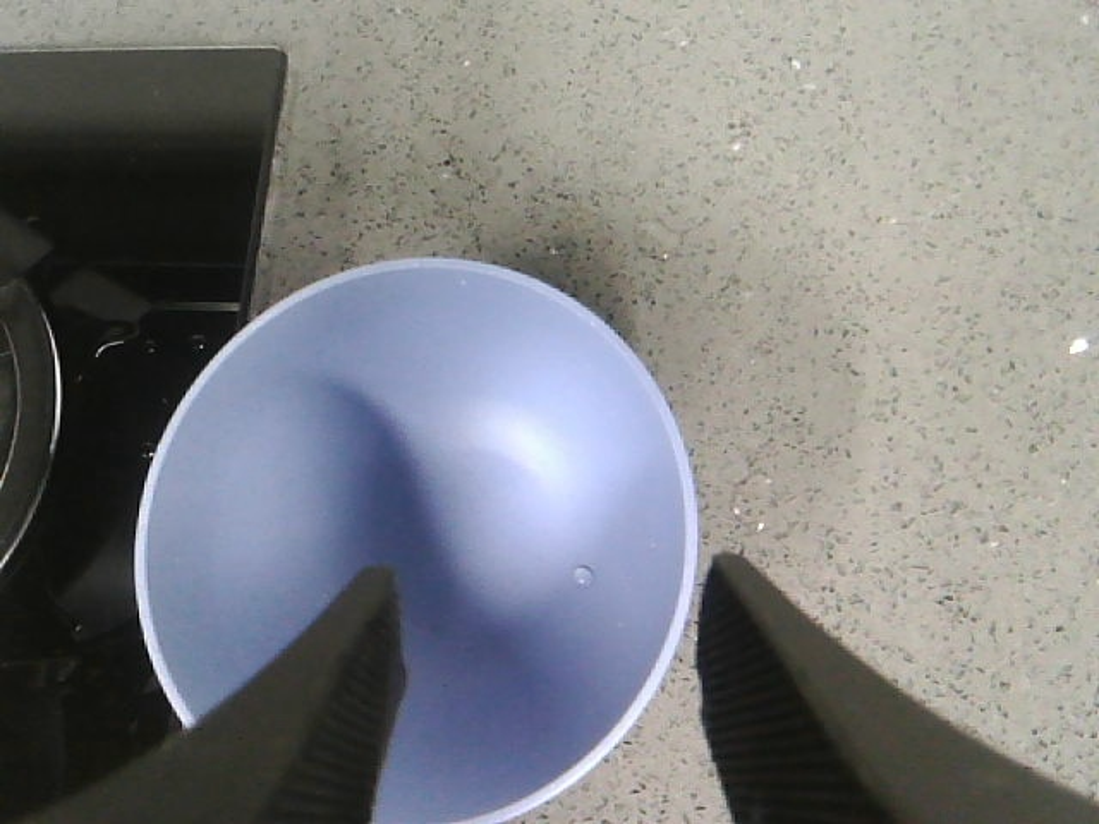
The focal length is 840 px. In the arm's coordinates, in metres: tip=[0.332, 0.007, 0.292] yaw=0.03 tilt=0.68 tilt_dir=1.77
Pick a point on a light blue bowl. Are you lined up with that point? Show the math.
Light blue bowl: pixel (433, 419)
Spot straight below the gripper: (621, 639)
Error right in the picture ≈ -0.061 m
Error up in the picture ≈ 0.074 m
Picture right, in the arm's axes = (cos(yaw), sin(yaw)) = (cos(0.03), sin(0.03)) = (1.000, 0.030)
Picture up, in the arm's axes = (-sin(yaw), cos(yaw)) = (-0.030, 1.000)
Move = error right × picture right + error up × picture up = -0.061 × (1.000, 0.030) + 0.074 × (-0.030, 1.000) = (-0.063, 0.072) m
Target = tip + move = (0.332, 0.007) + (-0.063, 0.072) = (0.269, 0.079) m
Length of the move = √((-0.063)² + 0.072²) = 0.096 m
Lined up (within 0.02 m)? 0.096 ≥ 0.02, so no
